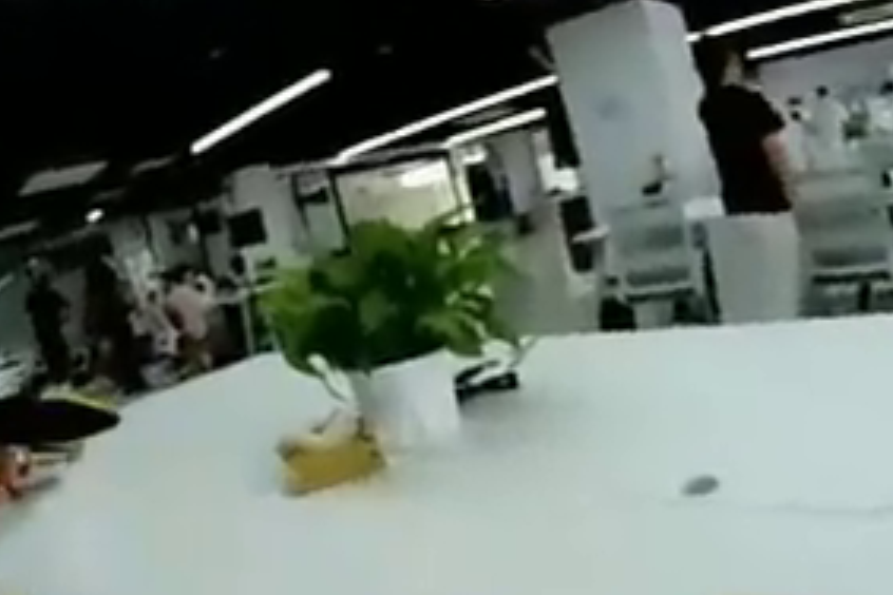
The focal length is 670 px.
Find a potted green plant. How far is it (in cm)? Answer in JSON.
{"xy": [381, 308], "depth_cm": 82.2}
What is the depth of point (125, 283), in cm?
543.6
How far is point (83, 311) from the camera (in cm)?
543.0
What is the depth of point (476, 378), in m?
1.124
